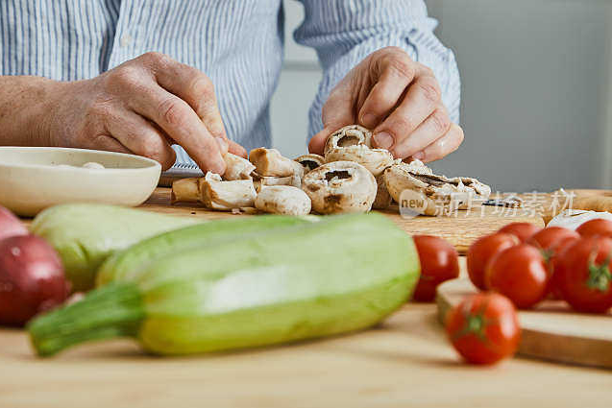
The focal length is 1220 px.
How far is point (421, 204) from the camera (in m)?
1.228
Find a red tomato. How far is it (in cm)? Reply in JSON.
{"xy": [484, 328], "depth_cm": 69.6}
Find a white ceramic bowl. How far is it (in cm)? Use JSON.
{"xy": [36, 177], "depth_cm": 105.8}
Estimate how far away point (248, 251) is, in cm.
71.8
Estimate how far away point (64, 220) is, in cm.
81.5
